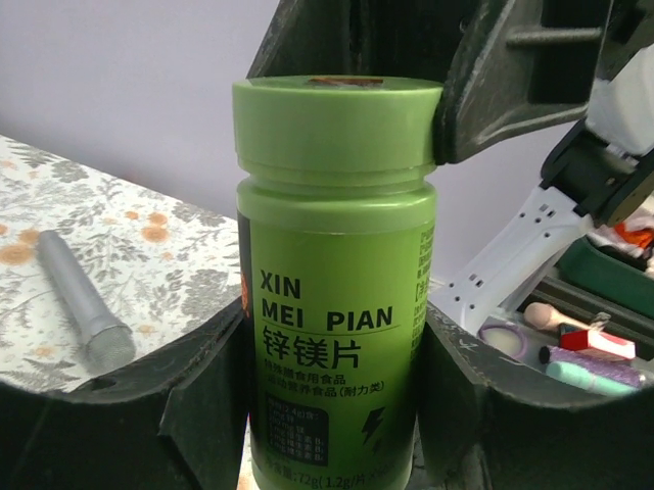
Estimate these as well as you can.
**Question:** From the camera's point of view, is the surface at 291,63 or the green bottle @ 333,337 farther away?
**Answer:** The surface at 291,63.

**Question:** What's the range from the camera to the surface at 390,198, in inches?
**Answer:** 3.6 in.

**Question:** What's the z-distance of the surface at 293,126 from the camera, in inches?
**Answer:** 3.4 in.

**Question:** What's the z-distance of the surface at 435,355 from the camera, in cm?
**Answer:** 10.3 cm.

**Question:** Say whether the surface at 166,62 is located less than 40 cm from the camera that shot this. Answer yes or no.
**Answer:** No.

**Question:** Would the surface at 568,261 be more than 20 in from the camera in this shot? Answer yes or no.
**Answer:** Yes.

